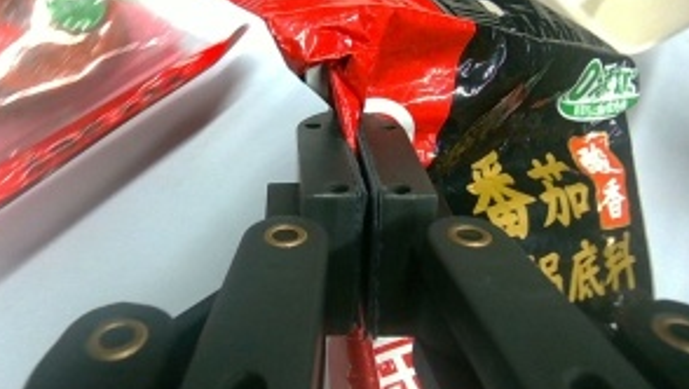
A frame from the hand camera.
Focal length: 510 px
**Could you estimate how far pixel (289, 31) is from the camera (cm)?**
10.1 cm.

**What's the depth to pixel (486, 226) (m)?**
0.082 m.

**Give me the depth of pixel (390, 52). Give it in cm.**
10.8 cm.

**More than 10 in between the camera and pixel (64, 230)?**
No.

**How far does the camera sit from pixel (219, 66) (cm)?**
18.0 cm.

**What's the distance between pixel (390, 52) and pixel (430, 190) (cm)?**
3.8 cm.

